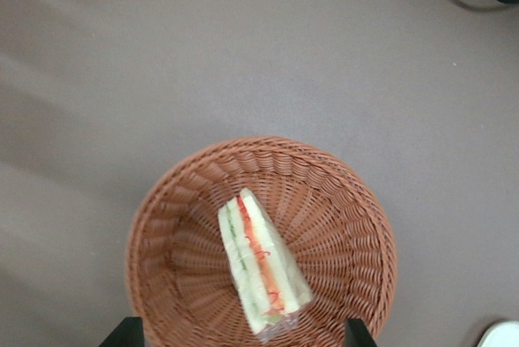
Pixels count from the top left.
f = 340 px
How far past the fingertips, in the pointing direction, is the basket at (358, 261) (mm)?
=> 234mm
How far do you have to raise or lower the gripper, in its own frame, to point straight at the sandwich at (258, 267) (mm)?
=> 24mm down
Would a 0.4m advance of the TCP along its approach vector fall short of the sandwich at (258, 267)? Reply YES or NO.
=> NO
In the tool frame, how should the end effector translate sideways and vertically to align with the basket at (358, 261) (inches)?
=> 4.5in to the right; 1.7in down
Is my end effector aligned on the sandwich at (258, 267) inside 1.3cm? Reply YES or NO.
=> NO
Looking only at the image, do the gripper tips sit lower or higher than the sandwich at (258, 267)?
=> lower
